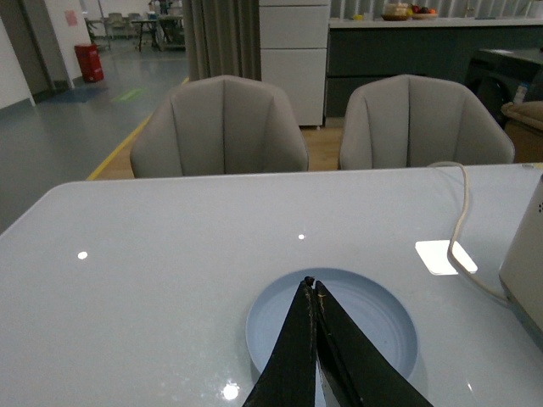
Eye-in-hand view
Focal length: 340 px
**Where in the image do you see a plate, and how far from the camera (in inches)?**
372,319, 17.1 inches

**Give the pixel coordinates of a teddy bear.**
I can't find the teddy bear in this picture.

